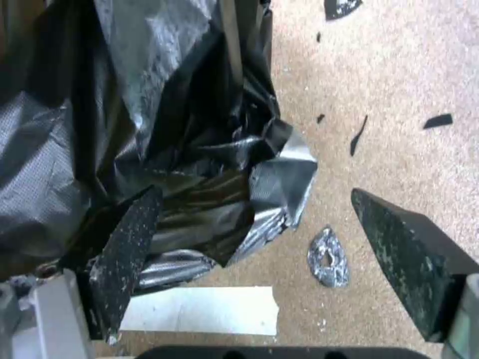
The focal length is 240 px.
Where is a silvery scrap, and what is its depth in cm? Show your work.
Position in the image: (328, 258)
Endpoints: (309, 267), (343, 252)
Size in the image = √((343 − 309)² + (267 − 252)²) = 37 px
True size ≈ 5.5 cm
Distance = focal length × true size ÷ size in the image = 240 × 5.5 ÷ 37 = 35.7 cm
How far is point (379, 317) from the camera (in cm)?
34.2
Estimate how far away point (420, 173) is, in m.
0.357
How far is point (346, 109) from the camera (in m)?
0.405
